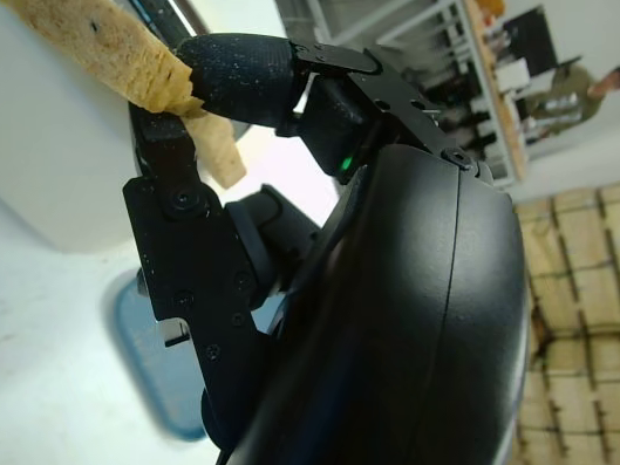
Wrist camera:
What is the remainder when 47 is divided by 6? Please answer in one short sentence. The remainder when 47 is divided by 6 is 5.
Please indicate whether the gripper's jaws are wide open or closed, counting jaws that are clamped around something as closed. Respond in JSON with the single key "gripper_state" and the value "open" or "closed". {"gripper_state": "closed"}
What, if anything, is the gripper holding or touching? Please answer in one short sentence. The gripper is holding a tan, porous piece of material that resembles bread.
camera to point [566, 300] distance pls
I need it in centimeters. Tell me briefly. Close to 301 cm.
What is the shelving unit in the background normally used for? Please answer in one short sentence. A shelving unit is normally used for storing or displaying items.
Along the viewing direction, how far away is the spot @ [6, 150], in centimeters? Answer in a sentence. It's 19 cm away.
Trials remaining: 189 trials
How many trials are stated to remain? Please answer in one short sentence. There are 189 trials remaining.
